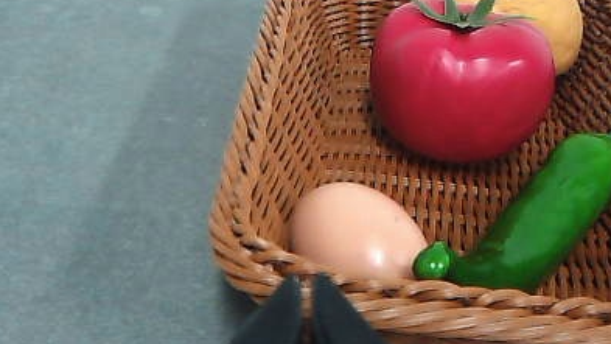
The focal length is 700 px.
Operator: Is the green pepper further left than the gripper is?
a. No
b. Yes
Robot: a. No
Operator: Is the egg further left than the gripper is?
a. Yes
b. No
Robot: b. No
